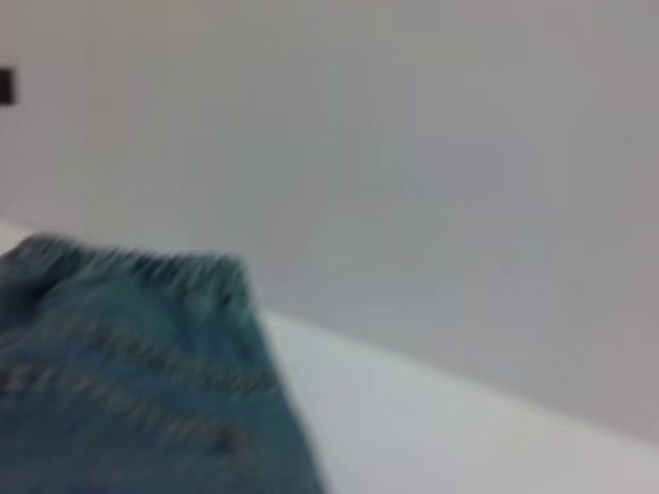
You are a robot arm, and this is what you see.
- What depth does the camera see pixel (x=500, y=22) at?
1. 0.376 m
2. 0.208 m
3. 0.115 m
- 1
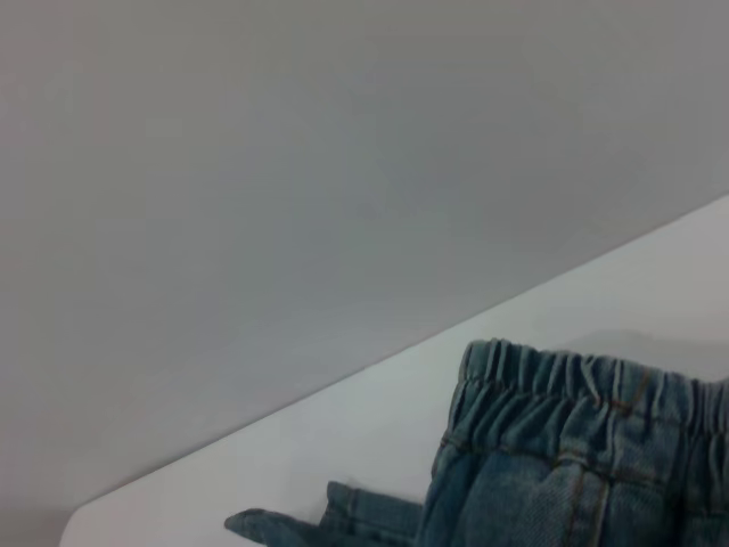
- What depth does the camera see pixel (x=136, y=179) at?
1. 0.301 m
2. 0.638 m
- 1
